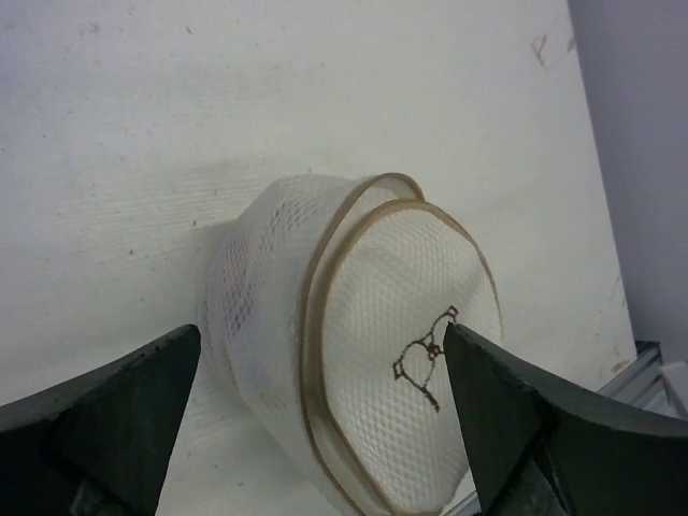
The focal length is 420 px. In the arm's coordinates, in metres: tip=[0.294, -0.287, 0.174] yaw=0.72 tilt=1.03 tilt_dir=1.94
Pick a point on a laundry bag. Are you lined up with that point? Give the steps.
Laundry bag: pixel (340, 278)
Going straight down, the gripper lands at: (289, 325)
Offset right in the image ≈ 0.021 m
Offset up in the image ≈ 0.020 m
Image right, in the arm's axes = (cos(yaw), sin(yaw)) = (cos(0.72), sin(0.72)) = (0.752, 0.659)
Image up, in the arm's axes = (-sin(yaw), cos(yaw)) = (-0.659, 0.752)
Move = offset right × image right + offset up × image up = 0.021 × (0.752, 0.659) + 0.020 × (-0.659, 0.752) = (0.003, 0.029) m
New position = tip + move = (0.294, -0.287) + (0.003, 0.029) = (0.297, -0.258) m
Distance to move = √(0.003² + 0.029²) = 0.029 m
Lined up (within 0.02 m)? 0.029 ≥ 0.02, so no
